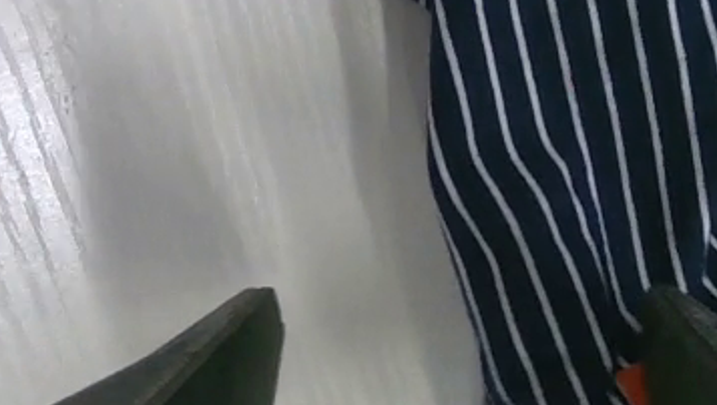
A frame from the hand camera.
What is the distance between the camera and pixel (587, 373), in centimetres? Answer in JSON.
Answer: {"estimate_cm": 15}
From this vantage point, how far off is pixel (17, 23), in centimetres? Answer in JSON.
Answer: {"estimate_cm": 15}
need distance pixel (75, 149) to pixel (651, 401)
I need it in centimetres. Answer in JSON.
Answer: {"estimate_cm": 10}
